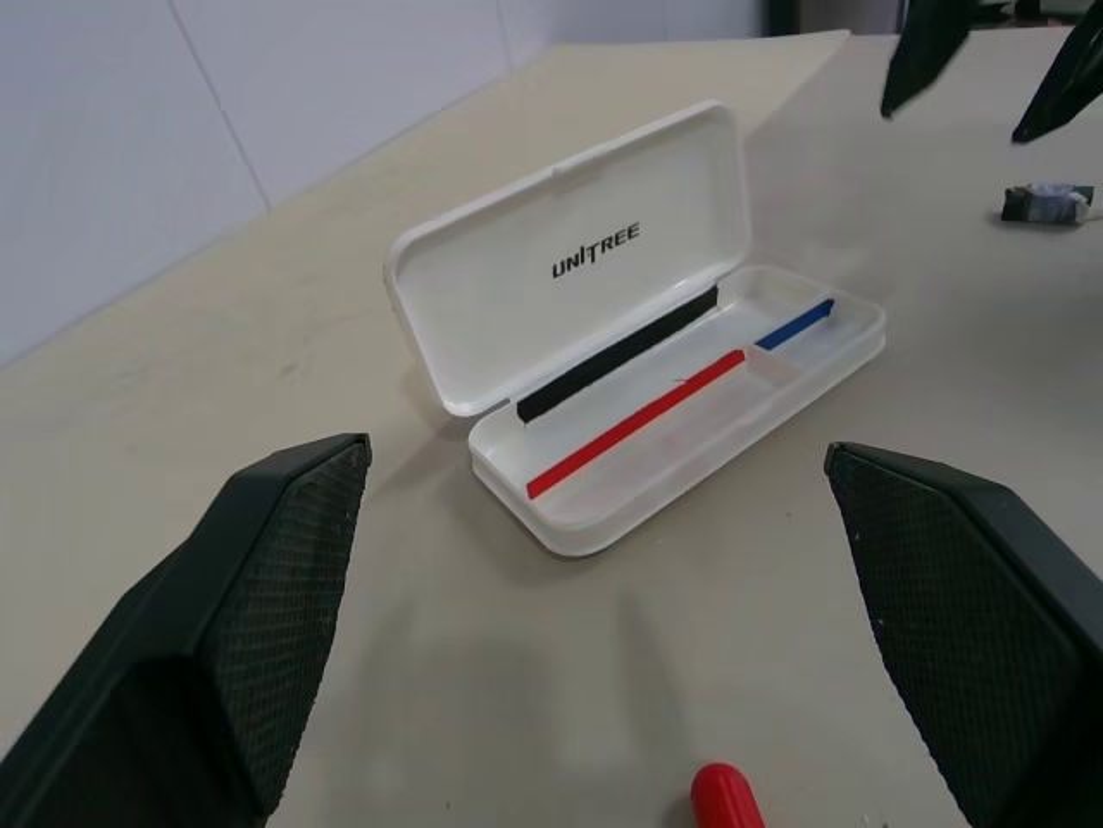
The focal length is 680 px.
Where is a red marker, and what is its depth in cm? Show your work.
Pixel: (721, 794)
Edge pixels: (691, 796), (752, 796)
Span in the image = 752 − 691 = 61 px
Actual span ≈ 1.5 cm
Distance = focal length × actual span ÷ span in the image = 680 × 1.5 ÷ 61 = 16.7 cm
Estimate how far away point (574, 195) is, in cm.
30.1
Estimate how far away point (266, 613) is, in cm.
6.7
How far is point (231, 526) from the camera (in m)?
0.068
